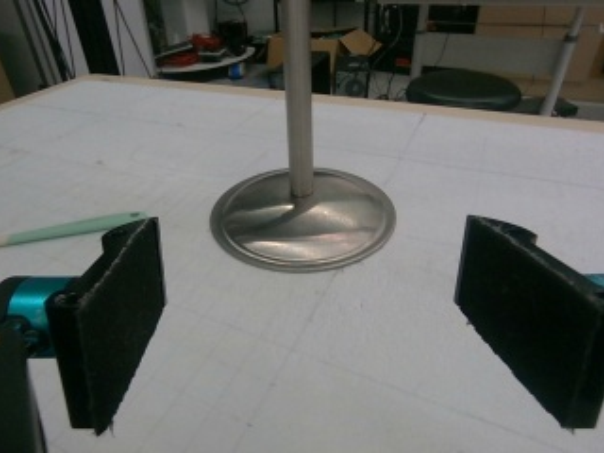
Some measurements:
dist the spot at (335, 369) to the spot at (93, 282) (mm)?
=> 168 mm
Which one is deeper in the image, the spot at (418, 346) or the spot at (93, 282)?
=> the spot at (418, 346)
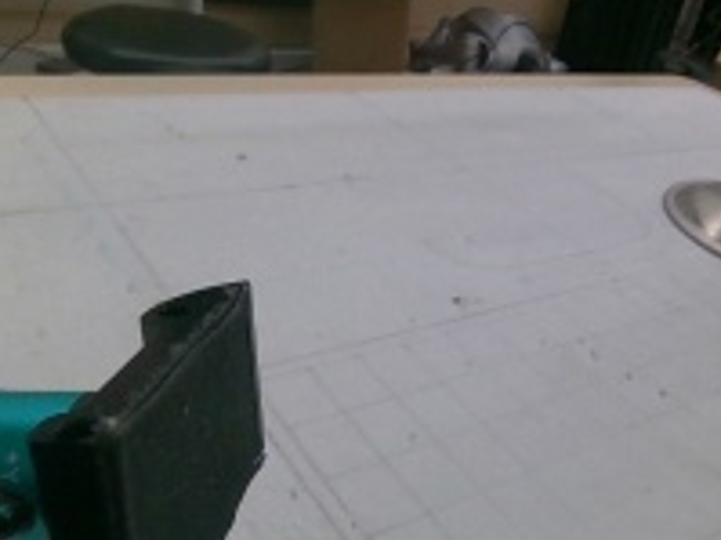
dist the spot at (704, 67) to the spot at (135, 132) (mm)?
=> 3481 mm
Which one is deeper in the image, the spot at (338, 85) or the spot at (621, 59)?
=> the spot at (621, 59)
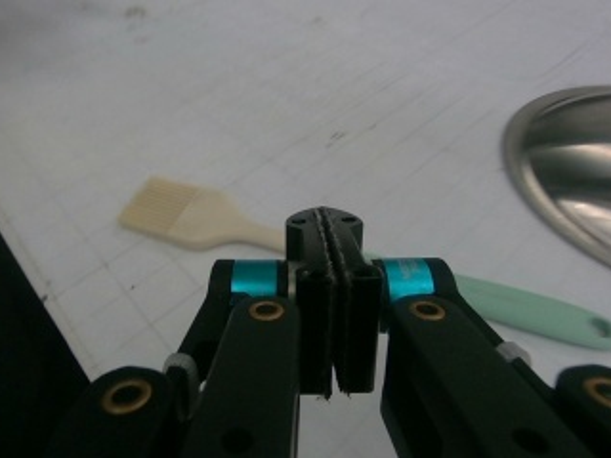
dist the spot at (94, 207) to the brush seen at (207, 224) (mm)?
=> 59 mm
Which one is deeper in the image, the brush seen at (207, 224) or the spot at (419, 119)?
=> the spot at (419, 119)
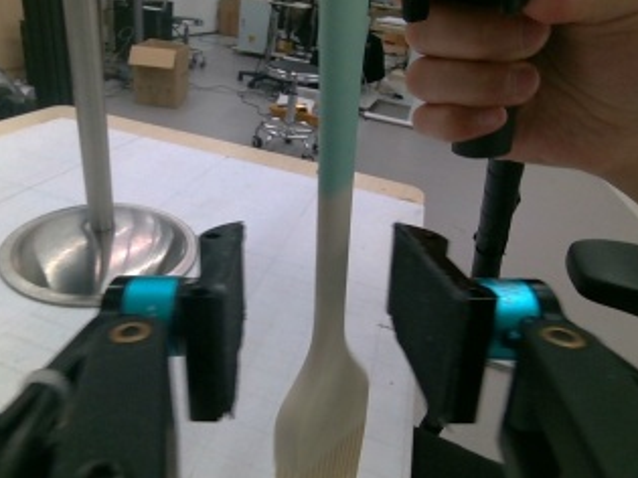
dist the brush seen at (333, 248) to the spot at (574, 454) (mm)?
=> 44 mm
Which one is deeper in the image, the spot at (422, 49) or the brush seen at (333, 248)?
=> the spot at (422, 49)
